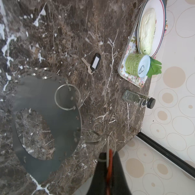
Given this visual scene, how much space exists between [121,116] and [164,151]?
415 mm

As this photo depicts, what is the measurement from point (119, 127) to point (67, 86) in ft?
1.11

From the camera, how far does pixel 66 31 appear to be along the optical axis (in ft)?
0.79

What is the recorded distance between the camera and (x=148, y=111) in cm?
69.1

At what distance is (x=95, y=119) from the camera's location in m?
0.39

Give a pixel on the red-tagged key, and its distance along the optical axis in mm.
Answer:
(110, 156), 88 mm

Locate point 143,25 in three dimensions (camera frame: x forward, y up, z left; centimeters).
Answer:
(33.8, 22.0, -15.1)

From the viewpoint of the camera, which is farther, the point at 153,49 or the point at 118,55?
the point at 153,49

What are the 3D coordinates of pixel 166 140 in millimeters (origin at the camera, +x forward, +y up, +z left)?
(641, -252, -435)

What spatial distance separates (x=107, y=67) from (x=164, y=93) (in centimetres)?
42.6

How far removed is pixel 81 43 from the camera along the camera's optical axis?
0.882 ft

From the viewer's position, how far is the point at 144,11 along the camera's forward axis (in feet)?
1.07

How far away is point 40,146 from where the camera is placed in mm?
295

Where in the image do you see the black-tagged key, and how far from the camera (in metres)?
(95, 62), 0.307 metres

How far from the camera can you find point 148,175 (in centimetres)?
56.4

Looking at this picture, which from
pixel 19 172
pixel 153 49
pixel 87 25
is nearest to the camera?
pixel 87 25

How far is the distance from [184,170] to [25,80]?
0.82m

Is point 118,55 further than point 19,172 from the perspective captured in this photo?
Yes

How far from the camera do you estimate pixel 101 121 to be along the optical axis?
1.376 feet
